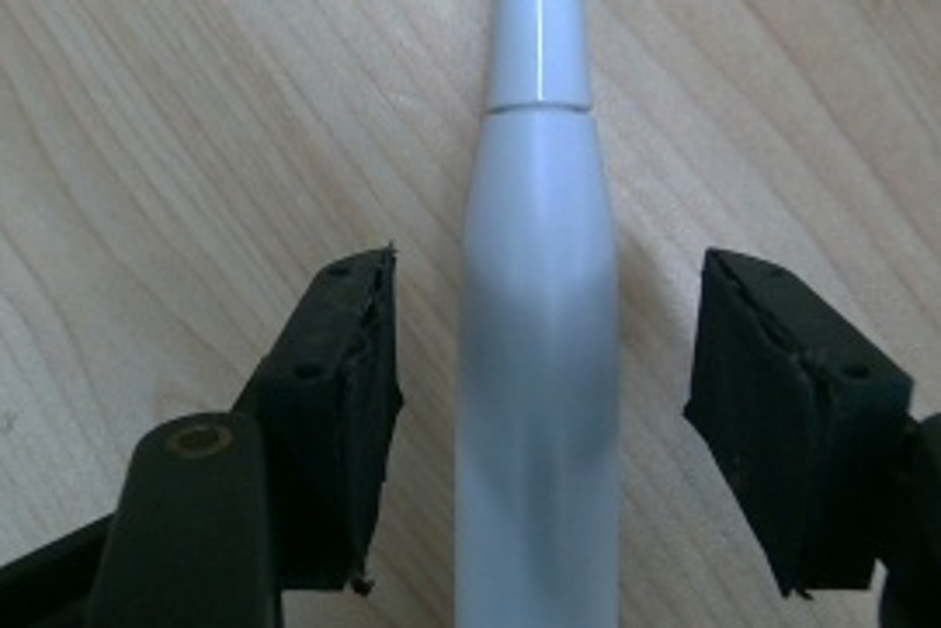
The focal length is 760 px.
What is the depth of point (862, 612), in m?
0.131
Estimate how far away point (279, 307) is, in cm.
12.5
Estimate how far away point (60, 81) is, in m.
0.122
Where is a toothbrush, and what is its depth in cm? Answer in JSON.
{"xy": [539, 307], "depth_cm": 8.8}
